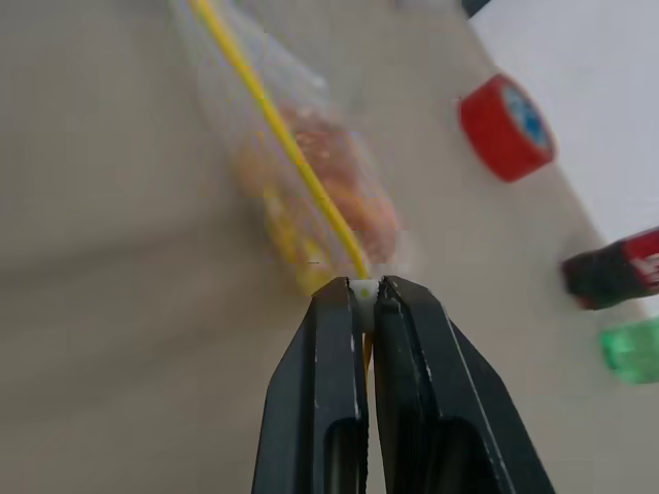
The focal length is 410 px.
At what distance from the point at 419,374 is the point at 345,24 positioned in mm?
353

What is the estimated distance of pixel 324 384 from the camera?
0.06 m

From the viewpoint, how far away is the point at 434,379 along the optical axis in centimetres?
6.1

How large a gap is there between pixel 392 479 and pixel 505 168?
0.41 metres

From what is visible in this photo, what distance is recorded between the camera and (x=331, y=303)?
80mm

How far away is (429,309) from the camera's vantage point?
0.244 ft

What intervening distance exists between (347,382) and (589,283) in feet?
1.41

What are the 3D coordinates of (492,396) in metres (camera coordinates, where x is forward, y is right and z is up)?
(0.061, 0.025, -0.022)

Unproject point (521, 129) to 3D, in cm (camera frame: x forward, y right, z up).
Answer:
(39.3, 19.2, 11.7)

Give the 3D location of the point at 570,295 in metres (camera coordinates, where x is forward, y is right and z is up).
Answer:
(0.420, 0.257, -0.048)

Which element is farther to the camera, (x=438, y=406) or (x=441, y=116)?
(x=441, y=116)

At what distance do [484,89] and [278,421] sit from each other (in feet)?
1.44

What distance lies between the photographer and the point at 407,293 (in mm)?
80

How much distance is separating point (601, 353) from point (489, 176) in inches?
8.49

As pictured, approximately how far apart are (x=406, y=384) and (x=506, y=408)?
0.049ft

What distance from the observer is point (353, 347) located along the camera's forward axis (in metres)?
0.07

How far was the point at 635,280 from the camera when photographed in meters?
0.37

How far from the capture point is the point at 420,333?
0.224 feet

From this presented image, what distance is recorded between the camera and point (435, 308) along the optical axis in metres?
0.07
